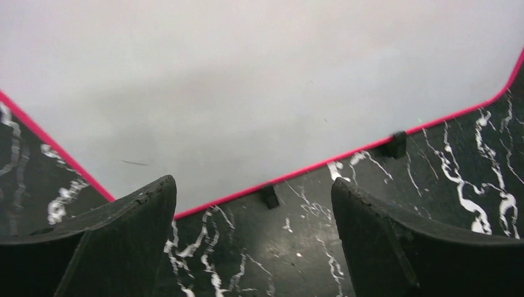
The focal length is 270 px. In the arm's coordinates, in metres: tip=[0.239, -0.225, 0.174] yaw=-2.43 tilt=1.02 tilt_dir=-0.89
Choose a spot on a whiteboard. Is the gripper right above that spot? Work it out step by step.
Whiteboard: at (212, 92)
Where the gripper would land: (250, 185)
Offset right in the image ≈ -0.030 m
Offset up in the image ≈ 0.068 m
Image right, in the arm's axes = (cos(yaw), sin(yaw)) = (cos(-2.43), sin(-2.43)) = (-0.757, -0.653)
Image up, in the arm's axes = (-sin(yaw), cos(yaw)) = (0.653, -0.757)
Move = offset right · image right + offset up · image up = -0.030 · (-0.757, -0.653) + 0.068 · (0.653, -0.757) = (0.067, -0.032) m
New position = tip + move = (0.239, -0.225) + (0.067, -0.032) = (0.306, -0.257) m
Distance to move = √(0.067² + (-0.032)²) = 0.074 m
Lined up (within 0.02 m)? 0.074 ≥ 0.02, so no
